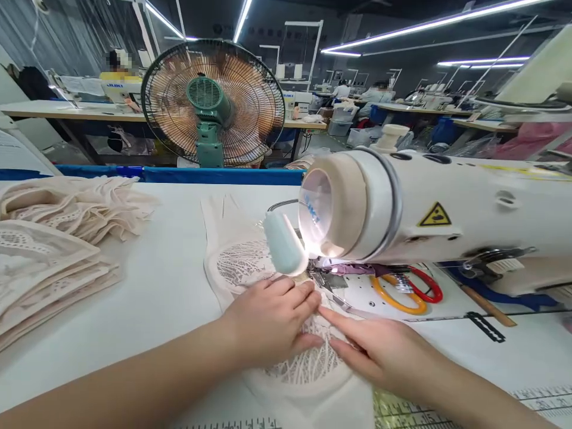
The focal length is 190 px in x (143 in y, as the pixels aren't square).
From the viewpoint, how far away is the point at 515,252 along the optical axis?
0.145 meters

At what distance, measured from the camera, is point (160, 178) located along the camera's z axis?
581 millimetres

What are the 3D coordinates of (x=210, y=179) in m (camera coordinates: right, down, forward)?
(-0.256, -0.156, 0.611)

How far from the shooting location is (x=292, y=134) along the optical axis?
1.797 m

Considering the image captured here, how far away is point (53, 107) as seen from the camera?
1067 mm

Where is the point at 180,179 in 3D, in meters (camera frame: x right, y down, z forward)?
(-0.351, -0.154, 0.585)

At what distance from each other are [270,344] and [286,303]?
5.0 cm

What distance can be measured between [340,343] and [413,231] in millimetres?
200

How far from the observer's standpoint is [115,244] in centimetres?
28.5

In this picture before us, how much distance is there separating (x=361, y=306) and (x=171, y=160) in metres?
2.258

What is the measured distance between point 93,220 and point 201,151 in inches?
17.14

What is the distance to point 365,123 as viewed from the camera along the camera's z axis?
4.117 m

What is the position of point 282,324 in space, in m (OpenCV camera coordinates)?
(-0.004, 0.147, 0.190)

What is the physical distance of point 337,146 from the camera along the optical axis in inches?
141.66

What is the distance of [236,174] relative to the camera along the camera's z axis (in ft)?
2.062

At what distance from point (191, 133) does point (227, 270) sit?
64.0 cm

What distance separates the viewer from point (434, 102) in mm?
2977
